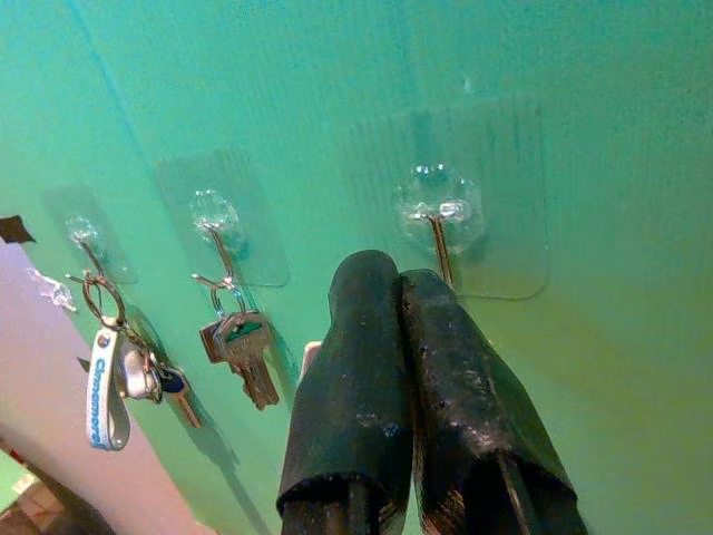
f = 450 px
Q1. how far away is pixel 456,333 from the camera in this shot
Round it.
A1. Around 7 centimeters.

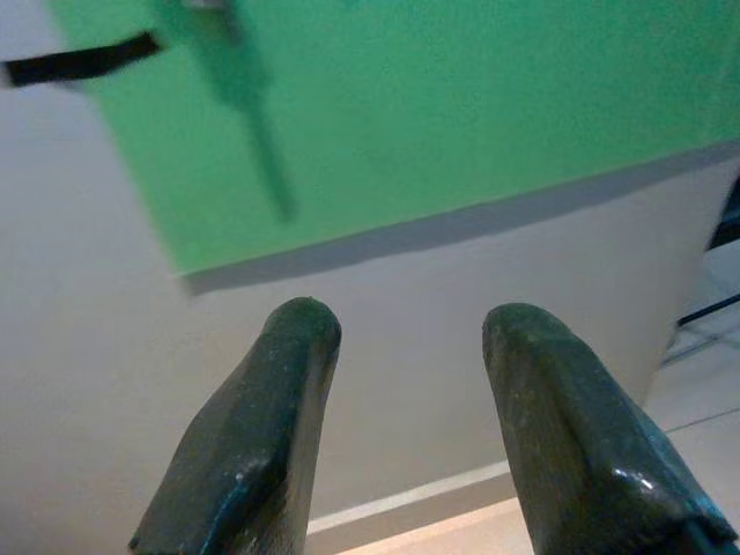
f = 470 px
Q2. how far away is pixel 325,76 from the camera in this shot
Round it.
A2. Around 34 centimeters.

